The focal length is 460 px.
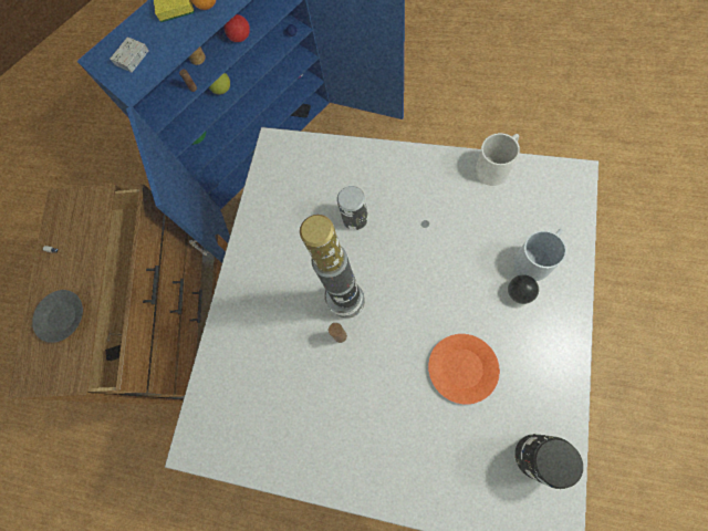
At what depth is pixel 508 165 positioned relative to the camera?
1.08 m

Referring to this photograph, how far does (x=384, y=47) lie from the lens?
168.5cm

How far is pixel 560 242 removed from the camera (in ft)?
3.31

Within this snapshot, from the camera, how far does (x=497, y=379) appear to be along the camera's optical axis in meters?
1.01

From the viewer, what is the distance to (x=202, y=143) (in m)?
1.78

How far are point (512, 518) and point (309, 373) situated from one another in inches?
20.33

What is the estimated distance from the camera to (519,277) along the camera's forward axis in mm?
1032

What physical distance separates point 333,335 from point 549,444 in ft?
1.51

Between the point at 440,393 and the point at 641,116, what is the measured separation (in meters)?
1.66

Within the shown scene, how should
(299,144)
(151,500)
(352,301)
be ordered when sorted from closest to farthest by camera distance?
(352,301)
(299,144)
(151,500)

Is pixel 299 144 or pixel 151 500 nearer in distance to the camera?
pixel 299 144

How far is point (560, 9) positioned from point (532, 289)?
1.80 metres

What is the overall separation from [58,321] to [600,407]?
1735 millimetres

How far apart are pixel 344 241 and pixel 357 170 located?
204mm

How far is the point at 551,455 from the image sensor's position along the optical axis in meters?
0.83

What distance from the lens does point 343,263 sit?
80.6 cm

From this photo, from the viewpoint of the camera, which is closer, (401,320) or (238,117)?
(401,320)

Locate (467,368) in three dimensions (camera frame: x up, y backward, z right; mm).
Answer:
(-232, -1029, 253)

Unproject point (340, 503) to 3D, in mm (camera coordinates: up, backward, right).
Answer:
(-508, -971, -30)

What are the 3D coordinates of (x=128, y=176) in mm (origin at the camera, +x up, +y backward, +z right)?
(418, -2114, -1059)

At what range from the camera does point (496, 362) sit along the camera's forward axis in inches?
40.09

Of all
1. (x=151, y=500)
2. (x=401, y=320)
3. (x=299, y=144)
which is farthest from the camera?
(x=151, y=500)
